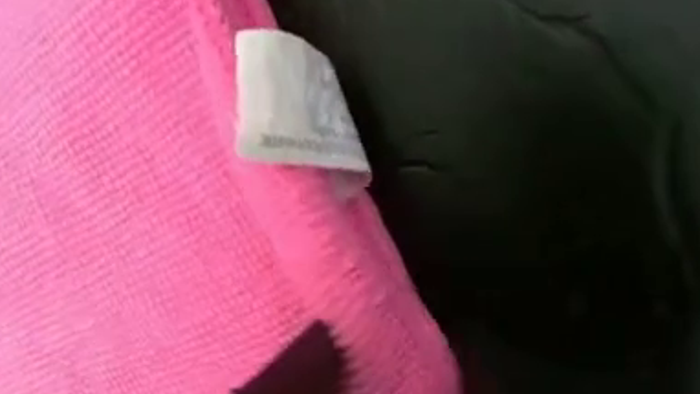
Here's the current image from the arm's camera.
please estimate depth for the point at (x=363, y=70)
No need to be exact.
Approx. 10 centimetres

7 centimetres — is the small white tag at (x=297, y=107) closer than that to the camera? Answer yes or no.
No

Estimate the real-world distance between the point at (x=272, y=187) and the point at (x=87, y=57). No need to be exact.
Approx. 4 centimetres

